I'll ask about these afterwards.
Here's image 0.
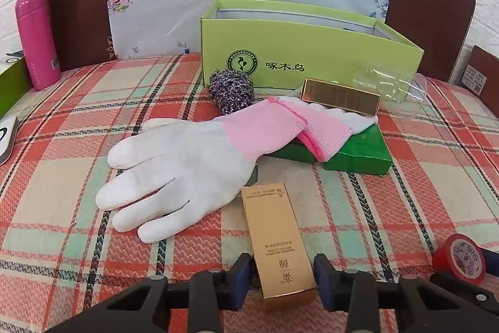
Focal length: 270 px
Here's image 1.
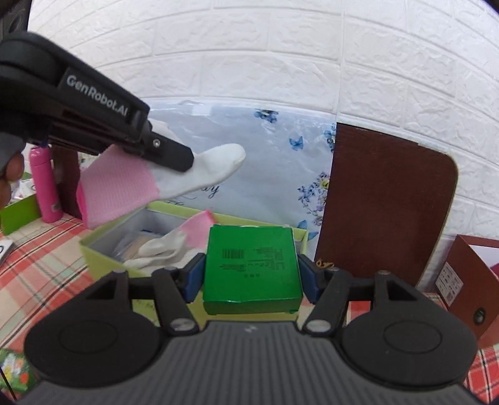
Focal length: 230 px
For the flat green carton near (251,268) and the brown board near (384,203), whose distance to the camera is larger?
the brown board
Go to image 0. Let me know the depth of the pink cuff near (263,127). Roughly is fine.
203 mm
